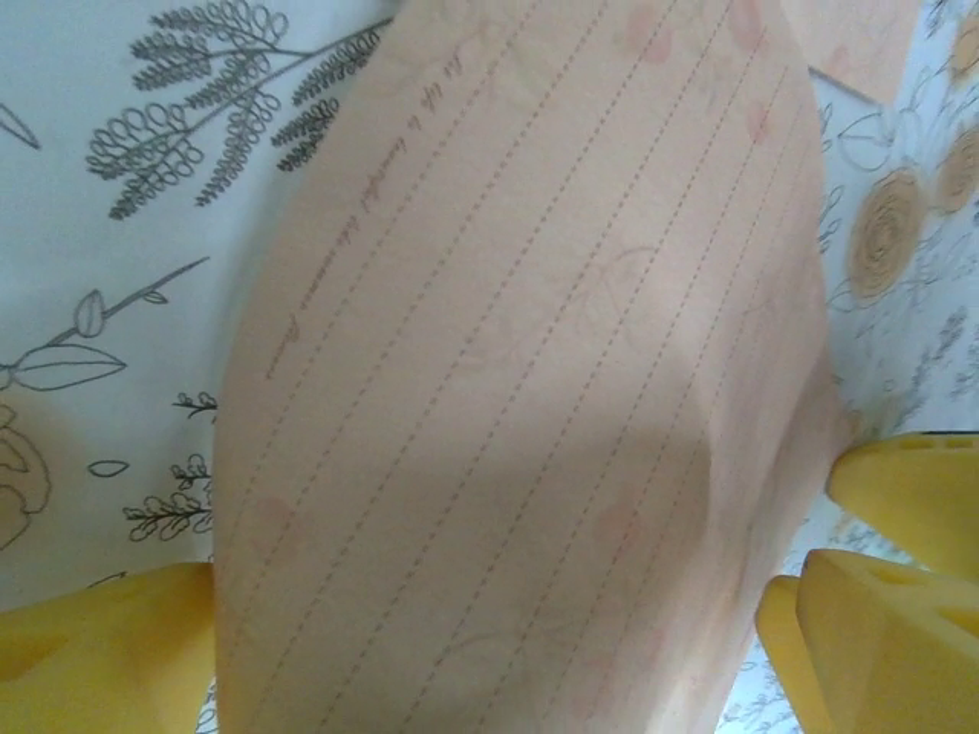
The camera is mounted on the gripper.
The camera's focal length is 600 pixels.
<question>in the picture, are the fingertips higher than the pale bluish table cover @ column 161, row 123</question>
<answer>no</answer>
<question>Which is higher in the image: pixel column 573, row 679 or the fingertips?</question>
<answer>the fingertips</answer>
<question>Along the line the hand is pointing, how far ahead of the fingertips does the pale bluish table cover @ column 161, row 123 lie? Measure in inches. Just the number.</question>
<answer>0.5</answer>
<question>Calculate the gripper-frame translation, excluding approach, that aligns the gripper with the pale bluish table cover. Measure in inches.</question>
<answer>1.7 left, then 2.6 up</answer>
